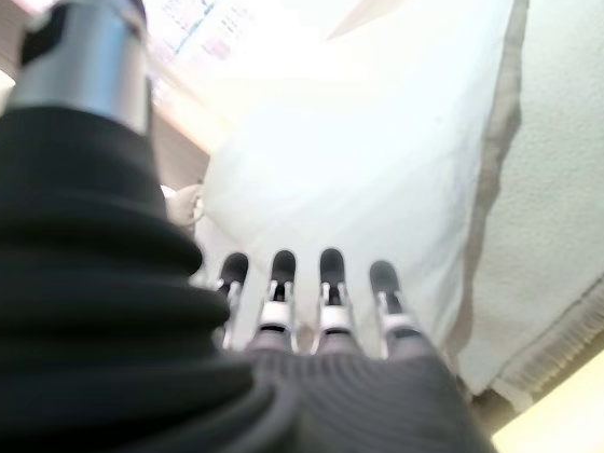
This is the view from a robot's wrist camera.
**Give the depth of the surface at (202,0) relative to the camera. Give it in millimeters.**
around 2459 mm

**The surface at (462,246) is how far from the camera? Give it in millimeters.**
around 406 mm

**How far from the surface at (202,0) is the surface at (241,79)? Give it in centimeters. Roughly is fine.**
around 60 cm

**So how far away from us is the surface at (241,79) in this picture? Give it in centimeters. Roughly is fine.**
around 278 cm

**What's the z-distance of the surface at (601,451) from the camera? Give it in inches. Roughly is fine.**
around 17 in

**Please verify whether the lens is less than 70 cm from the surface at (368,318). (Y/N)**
Y

